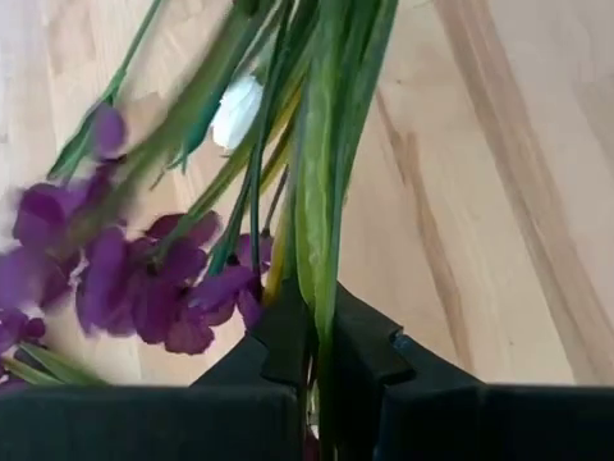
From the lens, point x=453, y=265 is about 22.0 centimetres away.
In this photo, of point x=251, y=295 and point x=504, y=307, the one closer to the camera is point x=251, y=295.
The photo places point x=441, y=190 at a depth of 22.8 centimetres.
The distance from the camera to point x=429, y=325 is 21.8 centimetres.
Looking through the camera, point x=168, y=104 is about 28.3 centimetres away.
